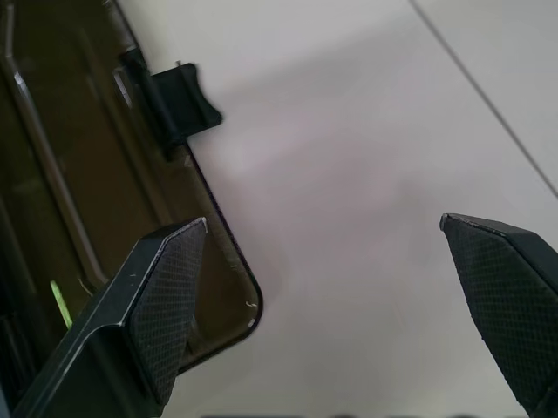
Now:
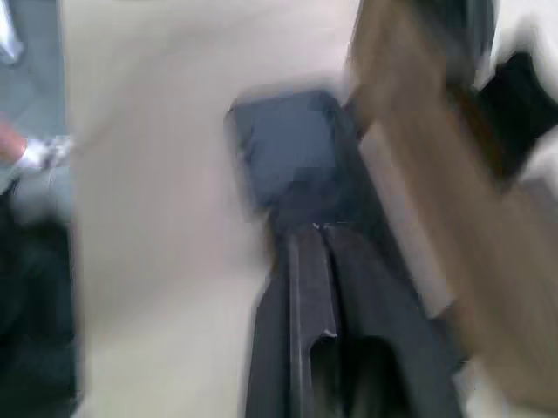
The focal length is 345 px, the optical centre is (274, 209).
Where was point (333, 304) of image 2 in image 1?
on the gripper
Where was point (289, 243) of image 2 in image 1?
on the gripper
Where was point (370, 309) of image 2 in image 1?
on the gripper
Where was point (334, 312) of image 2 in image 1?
on the gripper
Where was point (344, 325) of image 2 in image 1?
on the gripper
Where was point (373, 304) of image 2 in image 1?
on the gripper
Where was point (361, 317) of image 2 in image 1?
on the gripper
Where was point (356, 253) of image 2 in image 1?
on the gripper
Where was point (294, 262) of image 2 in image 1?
on the gripper
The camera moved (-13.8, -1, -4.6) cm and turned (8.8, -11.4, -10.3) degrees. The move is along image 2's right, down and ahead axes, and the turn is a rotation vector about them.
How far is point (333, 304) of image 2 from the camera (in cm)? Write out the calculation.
In image 1: it moves with the camera, so can't triangulate
Depth by eye ≈ 6.2 cm
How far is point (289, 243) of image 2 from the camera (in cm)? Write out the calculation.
In image 1: it moves with the camera, so can't triangulate
Depth by eye ≈ 7.7 cm
